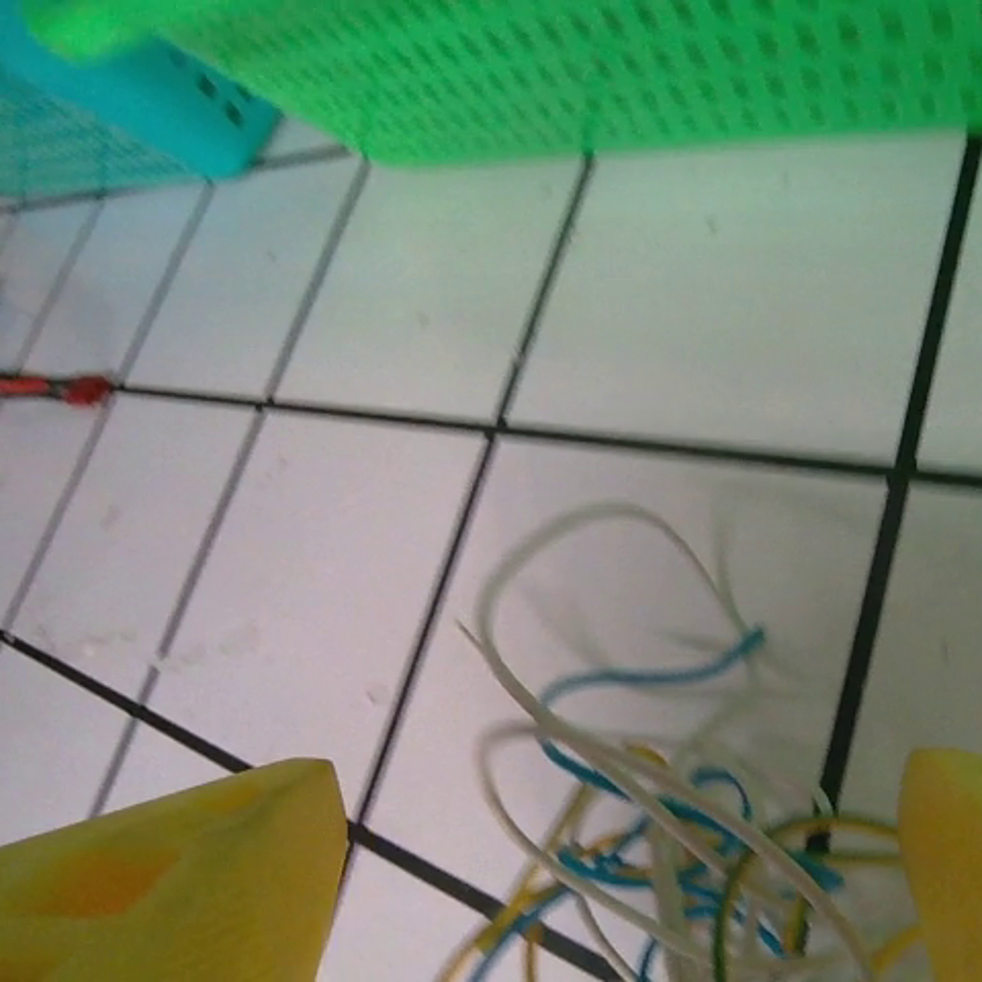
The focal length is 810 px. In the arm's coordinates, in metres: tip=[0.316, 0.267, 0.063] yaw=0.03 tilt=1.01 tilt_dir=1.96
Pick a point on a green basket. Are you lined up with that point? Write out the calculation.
Green basket: at (416, 80)
Going straight down, the gripper lands at: (752, 820)
Gap right in the picture: about -0.057 m
Gap up in the picture: about 0.172 m
Picture right, in the arm's axes = (cos(yaw), sin(yaw)) = (cos(0.03), sin(0.03)) = (1.000, 0.030)
Picture up, in the arm's axes = (-sin(yaw), cos(yaw)) = (-0.030, 1.000)
Move = gap right * picture right + gap up * picture up = -0.057 * (1.000, 0.030) + 0.172 * (-0.030, 1.000) = (-0.062, 0.170) m
Target = tip + move = (0.316, 0.267) + (-0.062, 0.170) = (0.254, 0.437) m
Length of the move = sqrt((-0.062)^2 + 0.170^2) = 0.181 m
Lined up (within 0.02 m)? 0.181 >= 0.02, so no
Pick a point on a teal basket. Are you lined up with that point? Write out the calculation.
Teal basket: at (37, 123)
Going straight down, the gripper lands at: (752, 820)
Gap right in the picture: about -0.236 m
Gap up in the picture: about 0.250 m
Picture right, in the arm's axes = (cos(yaw), sin(yaw)) = (cos(0.03), sin(0.03)) = (1.000, 0.030)
Picture up, in the arm's axes = (-sin(yaw), cos(yaw)) = (-0.030, 1.000)
Move = gap right * picture right + gap up * picture up = -0.236 * (1.000, 0.030) + 0.250 * (-0.030, 1.000) = (-0.243, 0.243) m
Target = tip + move = (0.316, 0.267) + (-0.243, 0.243) = (0.073, 0.510) m
Length of the move = sqrt((-0.243)^2 + 0.243^2) = 0.344 m
Lined up (within 0.02 m)? 0.344 >= 0.02, so no
